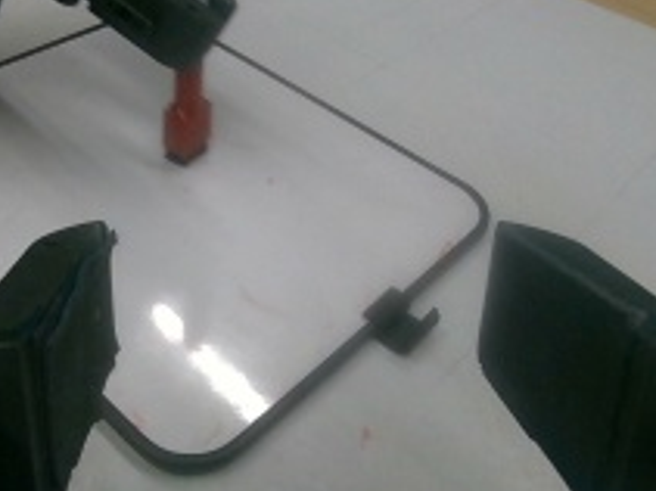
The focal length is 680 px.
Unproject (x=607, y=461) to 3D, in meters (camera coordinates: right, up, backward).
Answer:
(0.031, -0.025, -0.081)

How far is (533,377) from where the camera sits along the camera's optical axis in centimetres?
9.4

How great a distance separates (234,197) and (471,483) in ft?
0.406

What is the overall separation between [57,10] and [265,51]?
10.8 cm

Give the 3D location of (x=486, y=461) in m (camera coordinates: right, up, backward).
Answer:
(0.043, -0.060, -0.192)

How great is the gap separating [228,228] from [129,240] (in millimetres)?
35

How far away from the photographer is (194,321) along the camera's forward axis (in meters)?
0.204

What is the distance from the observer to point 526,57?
0.356 m

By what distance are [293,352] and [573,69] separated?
0.765 feet

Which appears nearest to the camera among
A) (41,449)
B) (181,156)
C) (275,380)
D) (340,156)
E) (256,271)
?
(41,449)

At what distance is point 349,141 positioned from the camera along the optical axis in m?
0.280

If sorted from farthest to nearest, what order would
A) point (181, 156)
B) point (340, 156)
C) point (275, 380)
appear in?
point (340, 156), point (181, 156), point (275, 380)

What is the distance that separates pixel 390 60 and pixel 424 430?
0.654 ft

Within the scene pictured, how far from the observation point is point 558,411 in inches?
3.50

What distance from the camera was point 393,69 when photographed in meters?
0.330

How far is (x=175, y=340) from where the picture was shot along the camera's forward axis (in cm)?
19.8

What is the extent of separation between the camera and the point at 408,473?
185 millimetres

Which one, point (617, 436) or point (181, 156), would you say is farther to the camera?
point (181, 156)

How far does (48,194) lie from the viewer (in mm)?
232

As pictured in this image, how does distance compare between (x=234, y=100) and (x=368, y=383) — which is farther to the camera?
(x=234, y=100)

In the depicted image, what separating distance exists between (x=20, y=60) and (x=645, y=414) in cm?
28.9

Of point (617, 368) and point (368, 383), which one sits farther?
point (368, 383)

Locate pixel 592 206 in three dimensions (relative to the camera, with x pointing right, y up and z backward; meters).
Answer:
(0.102, 0.015, -0.279)
